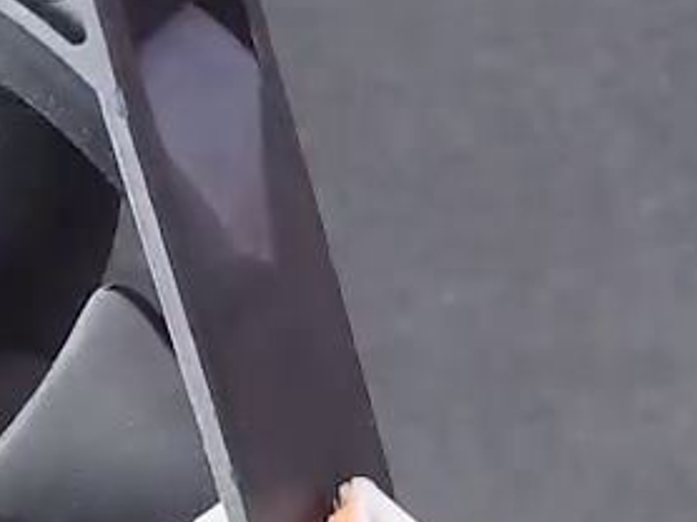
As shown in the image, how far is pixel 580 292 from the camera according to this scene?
31.1 centimetres

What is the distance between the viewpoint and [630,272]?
1.011 feet

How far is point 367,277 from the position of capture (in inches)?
12.73

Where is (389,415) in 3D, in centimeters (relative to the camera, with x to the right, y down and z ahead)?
(1.0, 3.6, 32.1)

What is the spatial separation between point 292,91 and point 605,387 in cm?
10.1

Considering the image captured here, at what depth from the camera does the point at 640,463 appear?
30.6 centimetres

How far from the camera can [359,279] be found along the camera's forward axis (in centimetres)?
32.4

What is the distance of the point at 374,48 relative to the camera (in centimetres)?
32.4

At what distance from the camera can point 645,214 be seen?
308 millimetres

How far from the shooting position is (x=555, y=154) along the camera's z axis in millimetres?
313

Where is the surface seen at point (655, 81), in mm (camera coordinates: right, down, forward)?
(70, -41, 308)

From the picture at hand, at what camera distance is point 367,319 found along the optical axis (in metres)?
0.323

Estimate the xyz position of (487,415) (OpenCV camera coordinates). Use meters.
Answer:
(0.032, 0.035, 0.316)
